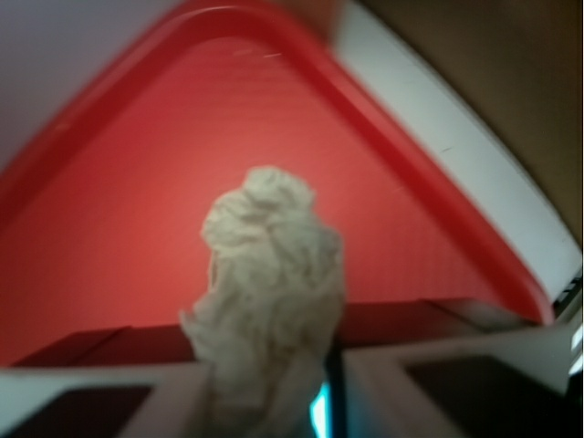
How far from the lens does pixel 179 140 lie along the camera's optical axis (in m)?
0.179

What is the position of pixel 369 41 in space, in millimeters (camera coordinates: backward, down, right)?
(-179, -112, 56)

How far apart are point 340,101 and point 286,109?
3.1cm

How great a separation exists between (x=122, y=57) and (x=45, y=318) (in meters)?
0.169

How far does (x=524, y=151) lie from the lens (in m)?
0.164

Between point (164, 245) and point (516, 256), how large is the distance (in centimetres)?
19.9

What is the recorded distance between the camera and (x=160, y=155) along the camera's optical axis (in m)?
0.179

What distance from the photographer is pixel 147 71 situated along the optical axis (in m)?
0.174

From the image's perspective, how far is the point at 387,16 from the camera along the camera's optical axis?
0.566 ft

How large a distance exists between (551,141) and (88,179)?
264mm

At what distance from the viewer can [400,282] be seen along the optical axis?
0.173 m

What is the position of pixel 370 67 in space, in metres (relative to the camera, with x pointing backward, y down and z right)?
(-0.179, -0.095, 0.057)

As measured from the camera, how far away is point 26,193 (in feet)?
0.590

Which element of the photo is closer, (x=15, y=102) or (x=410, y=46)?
(x=15, y=102)

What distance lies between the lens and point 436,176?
157mm

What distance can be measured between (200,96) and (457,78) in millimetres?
152

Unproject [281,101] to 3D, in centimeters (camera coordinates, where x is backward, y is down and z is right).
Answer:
(-17.7, -7.2, 0.2)

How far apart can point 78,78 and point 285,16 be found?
0.125 metres

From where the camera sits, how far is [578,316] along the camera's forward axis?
6.64 inches

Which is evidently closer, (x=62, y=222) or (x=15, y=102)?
(x=15, y=102)
